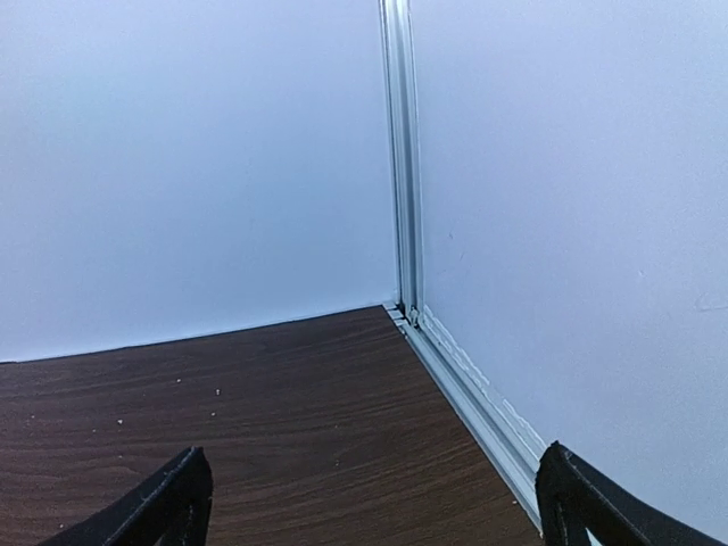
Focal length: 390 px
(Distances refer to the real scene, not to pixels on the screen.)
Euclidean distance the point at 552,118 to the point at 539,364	19.1 cm.
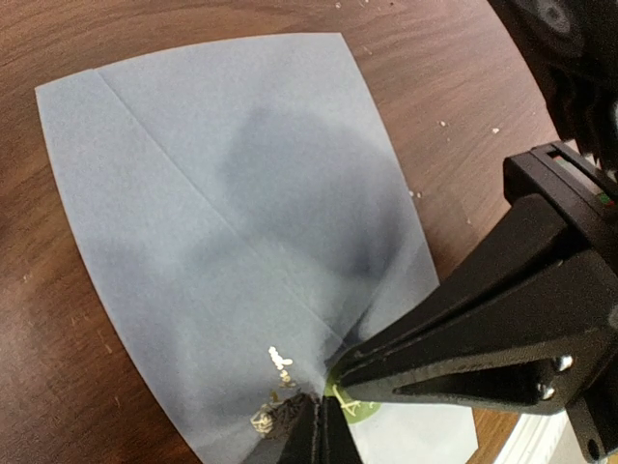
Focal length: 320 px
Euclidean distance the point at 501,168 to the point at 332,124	12.8 cm.
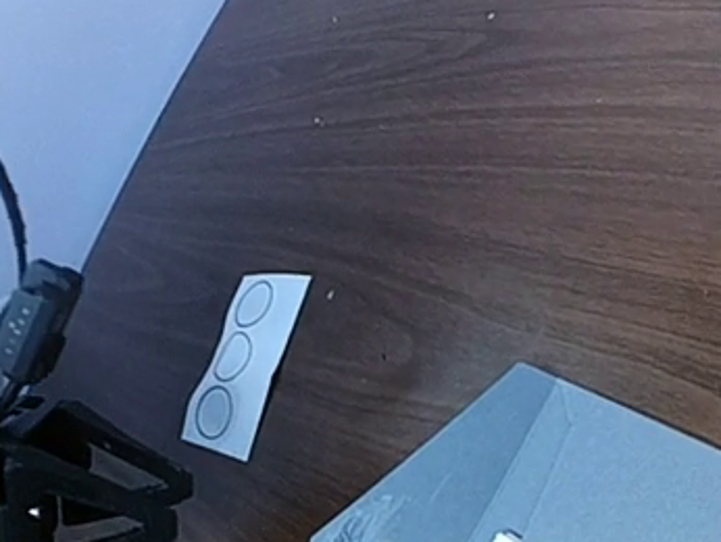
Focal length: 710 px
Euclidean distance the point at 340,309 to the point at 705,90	22.2 cm.
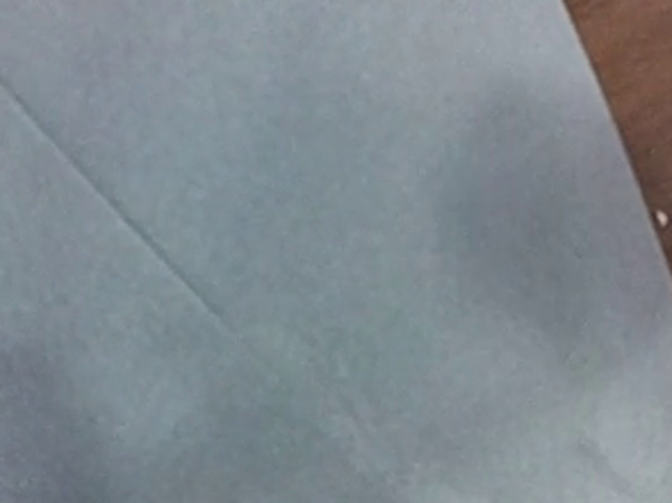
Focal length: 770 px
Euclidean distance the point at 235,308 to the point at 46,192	2.6 cm.
